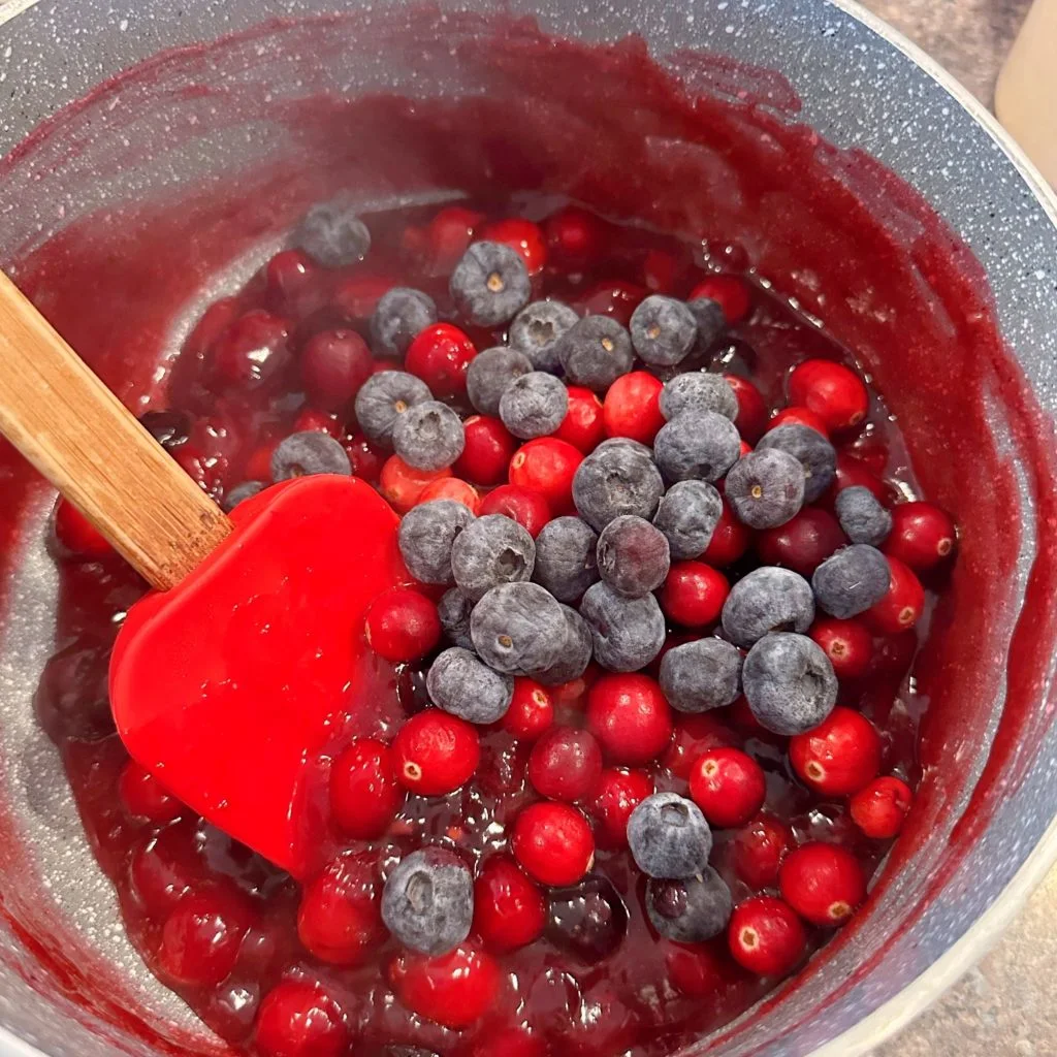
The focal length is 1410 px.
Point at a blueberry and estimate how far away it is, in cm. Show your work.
Location: (429, 900)
Opposite edges: (425, 954), (434, 847)
Span in pixels = sqrt((434 - 425)**2 + (954 - 847)**2) = 107 px
Real span ~ 1.7 cm
Distance from the camera = focal length * real span / span in pixels = 1410 * 1.7 / 107 = 22.4 cm
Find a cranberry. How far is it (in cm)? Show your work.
Location: (447, 985)
Opposite edges: (391, 982), (498, 986)
Span in pixels = sqrt((498 - 391)**2 + (986 - 982)**2) = 107 px
Real span ~ 1.7 cm
Distance from the camera = focal length * real span / span in pixels = 1410 * 1.7 / 107 = 22.4 cm
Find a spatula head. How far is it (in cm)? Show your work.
Location: (262, 663)
Opposite edges: (209, 819), (328, 476)
Span in pixels = sqrt((328 - 209)**2 + (819 - 476)**2) = 363 px
Real span ~ 6.2 cm
Distance from the camera = focal length * real span / span in pixels = 1410 * 6.2 / 363 = 24.1 cm
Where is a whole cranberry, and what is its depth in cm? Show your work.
Location: (823, 883)
Opposite edges: (786, 859), (857, 906)
Span in pixels = sqrt((857 - 786)**2 + (906 - 859)**2) = 85 px
Real span ~ 1.4 cm
Distance from the camera = focal length * real span / span in pixels = 1410 * 1.4 / 85 = 23.2 cm
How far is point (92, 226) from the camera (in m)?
0.267
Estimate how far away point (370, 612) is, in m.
0.250
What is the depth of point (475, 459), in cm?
26.8
